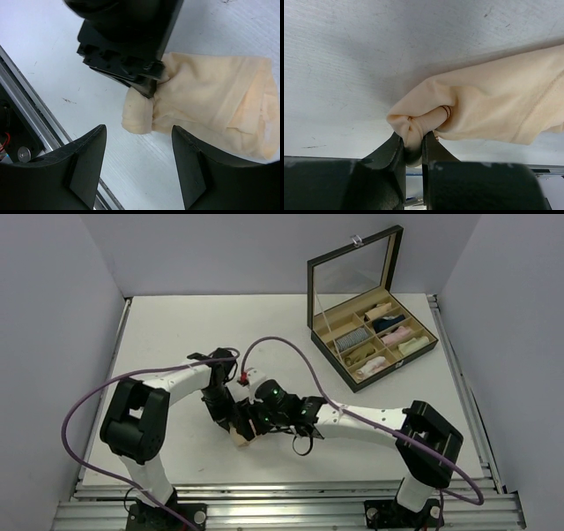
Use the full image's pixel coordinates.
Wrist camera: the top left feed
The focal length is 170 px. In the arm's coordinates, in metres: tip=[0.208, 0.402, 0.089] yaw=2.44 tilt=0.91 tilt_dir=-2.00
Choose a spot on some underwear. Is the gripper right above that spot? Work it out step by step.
Underwear: pixel (210, 100)
Spot straight below the gripper: (157, 118)
Offset right in the image: about 0.065 m
Offset up in the image: about 0.022 m
Image right, in the arm's axes = (cos(yaw), sin(yaw)) = (cos(2.44), sin(2.44)) = (-0.764, 0.645)
Image up, in the arm's axes = (-sin(yaw), cos(yaw)) = (-0.645, -0.764)
Move = offset right * image right + offset up * image up = 0.065 * (-0.764, 0.645) + 0.022 * (-0.645, -0.764) = (-0.064, 0.025) m
Goal = tip + move = (0.208, 0.402) + (-0.064, 0.025) = (0.144, 0.427) m
Length of the move = sqrt((-0.064)^2 + 0.025^2) = 0.069 m
Lined up (within 0.02 m)? 0.069 >= 0.02, so no
